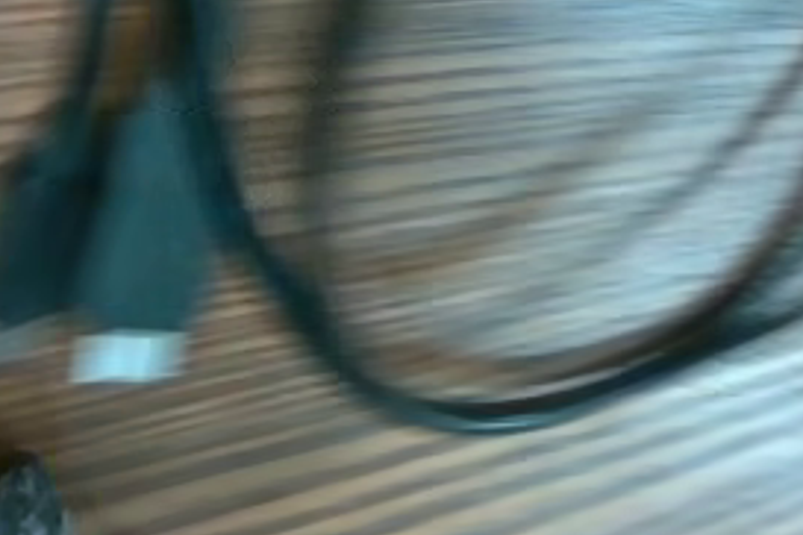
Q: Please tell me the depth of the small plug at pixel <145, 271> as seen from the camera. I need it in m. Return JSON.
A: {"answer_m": 0.098}
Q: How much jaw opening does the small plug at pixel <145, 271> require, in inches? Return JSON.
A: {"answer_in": 0.5}
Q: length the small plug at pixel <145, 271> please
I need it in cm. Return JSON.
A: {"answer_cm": 2.8}
